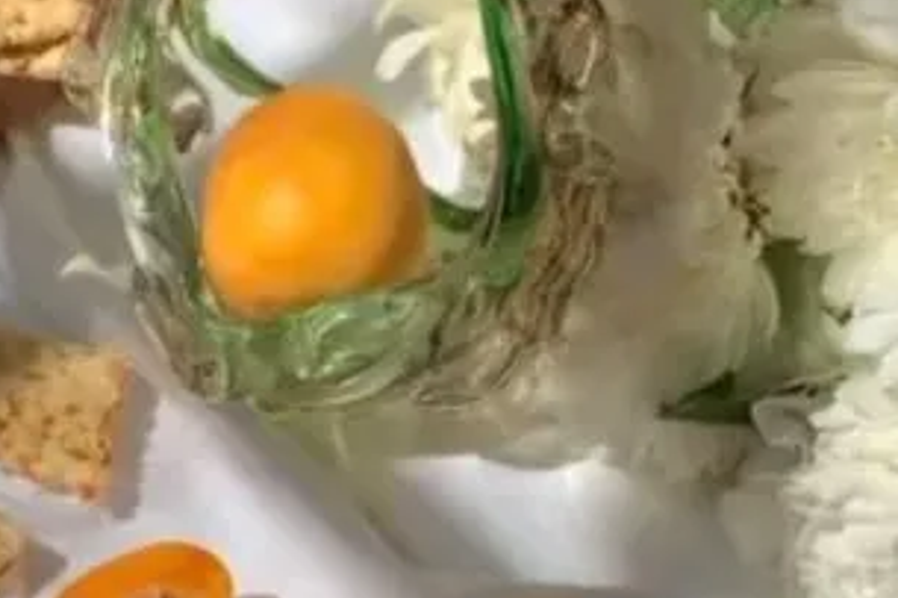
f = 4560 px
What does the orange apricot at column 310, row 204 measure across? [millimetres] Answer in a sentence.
A grasp on the orange apricot at column 310, row 204 requires a jaw opening of about 47 millimetres.

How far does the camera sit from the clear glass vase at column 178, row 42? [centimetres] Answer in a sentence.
Along the camera's viewing axis, the clear glass vase at column 178, row 42 is 92.5 centimetres out.

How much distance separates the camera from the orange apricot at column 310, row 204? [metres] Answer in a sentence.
The depth of the orange apricot at column 310, row 204 is 0.872 metres.

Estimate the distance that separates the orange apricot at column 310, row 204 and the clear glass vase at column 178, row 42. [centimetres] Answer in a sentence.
The Euclidean distance from the orange apricot at column 310, row 204 to the clear glass vase at column 178, row 42 measures 7.1 centimetres.

